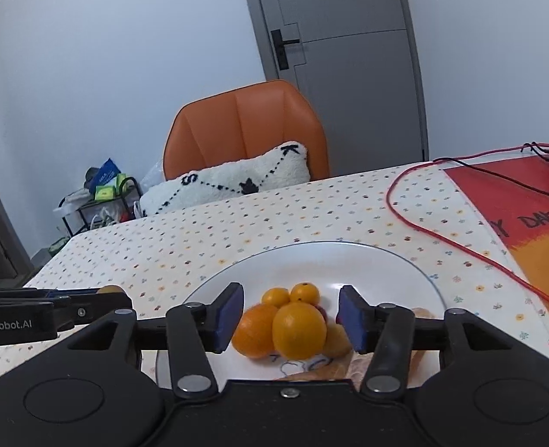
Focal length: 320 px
Question: For the spot at x=428, y=73 and the spot at x=393, y=151, which is farther from the camera? Return JSON.
Answer: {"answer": "spot at x=393, y=151"}

Question: Where in the image can you see a plate? Return JSON.
Answer: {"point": [367, 257]}

